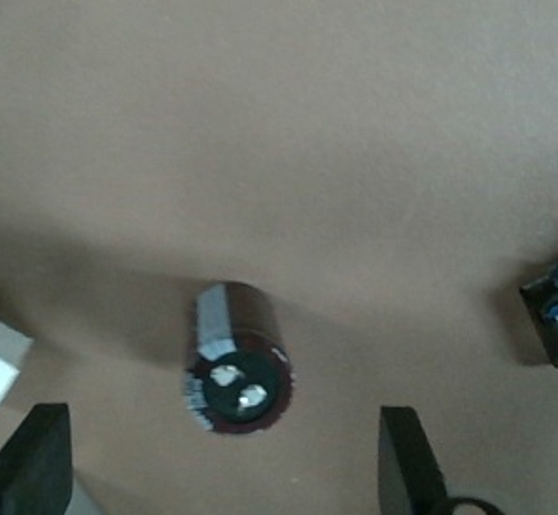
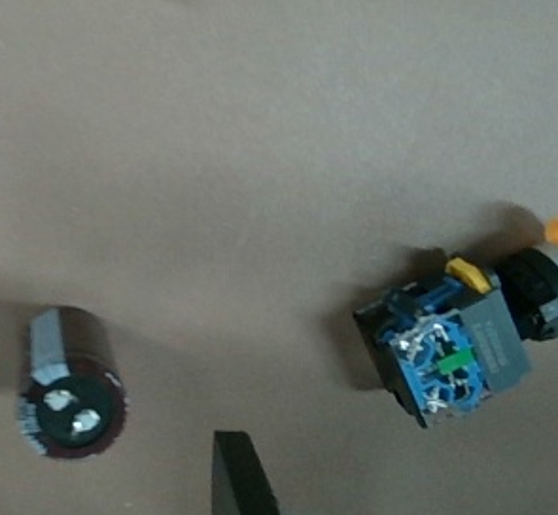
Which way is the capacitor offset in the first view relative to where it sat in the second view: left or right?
Right.

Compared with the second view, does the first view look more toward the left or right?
Left.

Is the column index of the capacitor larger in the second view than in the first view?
No.

